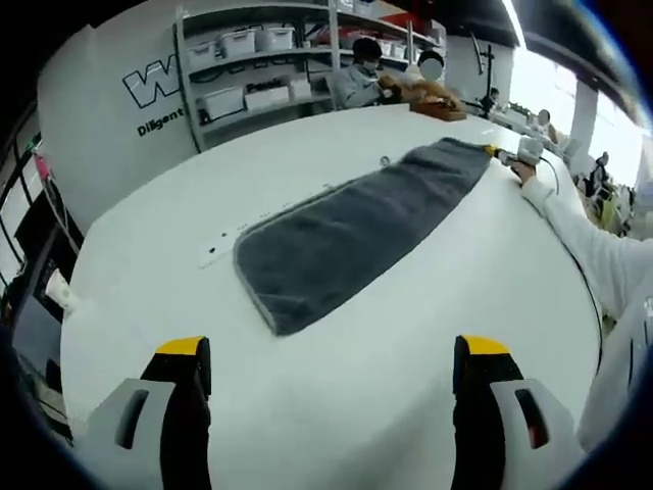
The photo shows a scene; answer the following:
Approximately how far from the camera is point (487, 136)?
0.760 meters

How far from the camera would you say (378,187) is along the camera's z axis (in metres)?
0.369

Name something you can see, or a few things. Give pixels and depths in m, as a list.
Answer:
- towel (357, 229): 0.296 m
- table (408, 357): 0.177 m

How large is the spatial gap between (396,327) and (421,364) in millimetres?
48

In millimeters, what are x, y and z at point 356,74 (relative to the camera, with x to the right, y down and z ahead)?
(186, -1260, 1212)

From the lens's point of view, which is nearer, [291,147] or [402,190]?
[402,190]

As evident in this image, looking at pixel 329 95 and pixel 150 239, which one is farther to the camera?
pixel 329 95

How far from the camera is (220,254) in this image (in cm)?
29.0

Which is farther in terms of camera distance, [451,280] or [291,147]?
[291,147]

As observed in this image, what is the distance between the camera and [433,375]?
0.160 m

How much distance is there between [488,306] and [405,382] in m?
0.137

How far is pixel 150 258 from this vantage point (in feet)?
0.966

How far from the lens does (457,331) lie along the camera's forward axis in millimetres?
188

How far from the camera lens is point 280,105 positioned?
1777 mm

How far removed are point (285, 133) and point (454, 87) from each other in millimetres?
5934

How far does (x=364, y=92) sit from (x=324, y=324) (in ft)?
5.117

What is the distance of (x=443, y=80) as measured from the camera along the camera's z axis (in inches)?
126.68

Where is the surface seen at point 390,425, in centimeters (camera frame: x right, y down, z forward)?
(5.0, 15.3, 13.2)
